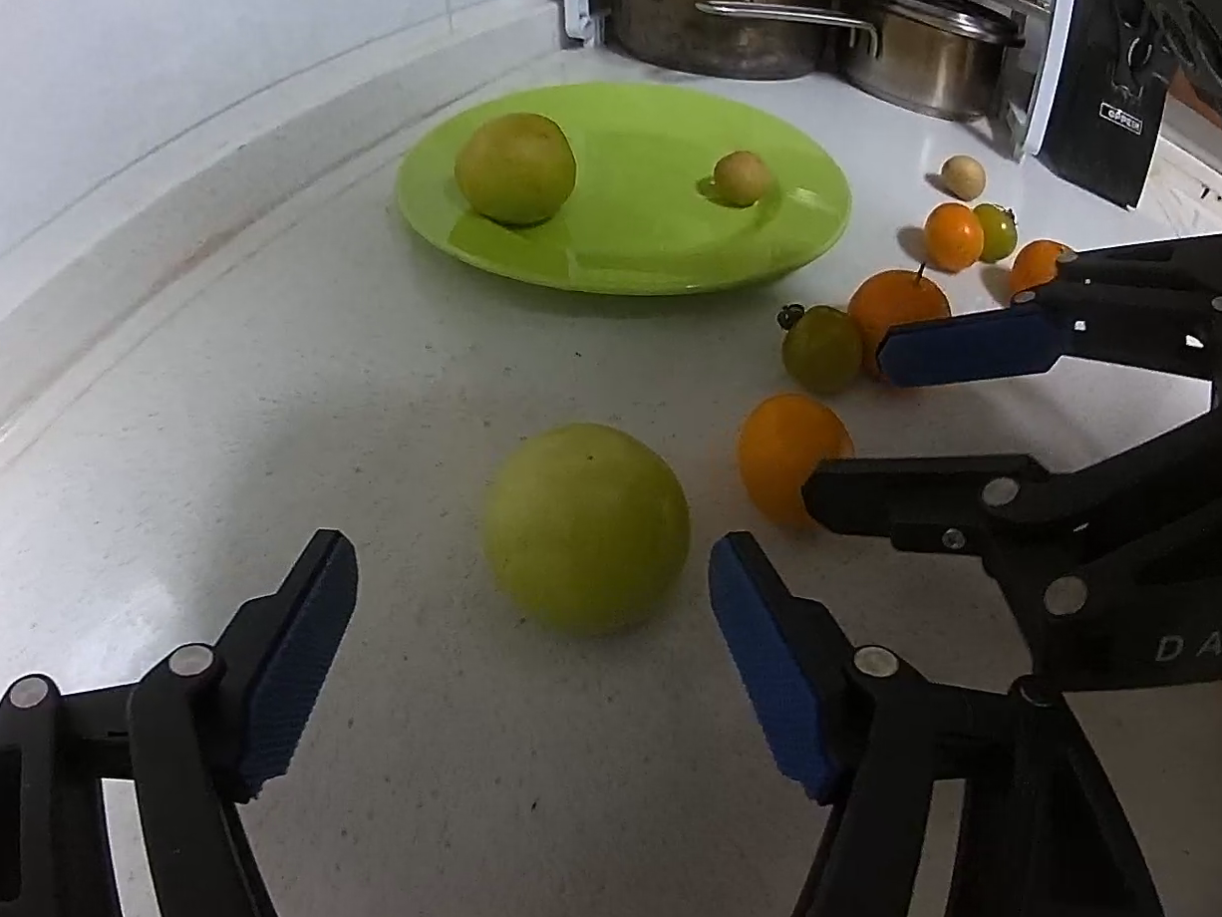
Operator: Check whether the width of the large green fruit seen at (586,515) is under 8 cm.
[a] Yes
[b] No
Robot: a
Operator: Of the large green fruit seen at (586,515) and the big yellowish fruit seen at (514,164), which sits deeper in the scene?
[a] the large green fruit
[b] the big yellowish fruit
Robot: b
